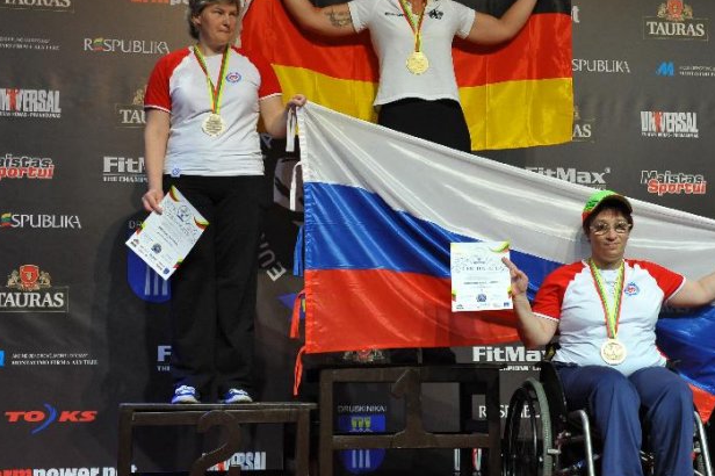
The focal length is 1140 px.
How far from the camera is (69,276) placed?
5014 millimetres

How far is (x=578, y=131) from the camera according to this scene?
17.5 feet

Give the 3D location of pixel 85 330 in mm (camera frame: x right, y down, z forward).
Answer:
(-1168, 396, 4994)

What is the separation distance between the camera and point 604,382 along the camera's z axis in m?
3.62

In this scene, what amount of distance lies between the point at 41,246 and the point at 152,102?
107 centimetres

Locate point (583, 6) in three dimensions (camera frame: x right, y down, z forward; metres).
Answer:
(1.08, -1.11, 5.38)

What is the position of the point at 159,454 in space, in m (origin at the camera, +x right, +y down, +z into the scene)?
(-0.85, 0.93, 4.99)

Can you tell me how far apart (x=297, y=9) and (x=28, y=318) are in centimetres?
174

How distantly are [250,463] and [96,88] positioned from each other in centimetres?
178

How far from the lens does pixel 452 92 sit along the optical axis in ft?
14.9

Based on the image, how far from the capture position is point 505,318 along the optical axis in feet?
13.9

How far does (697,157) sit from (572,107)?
2.62 ft

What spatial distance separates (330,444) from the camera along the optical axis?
414cm

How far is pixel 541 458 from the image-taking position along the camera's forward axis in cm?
376

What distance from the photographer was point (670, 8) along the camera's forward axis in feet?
17.8

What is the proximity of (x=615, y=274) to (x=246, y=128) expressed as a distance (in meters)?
1.47

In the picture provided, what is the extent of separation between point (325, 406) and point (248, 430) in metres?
0.93

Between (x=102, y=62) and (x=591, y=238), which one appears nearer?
(x=591, y=238)

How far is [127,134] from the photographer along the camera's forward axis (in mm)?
5080

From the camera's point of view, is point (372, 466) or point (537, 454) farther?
point (372, 466)
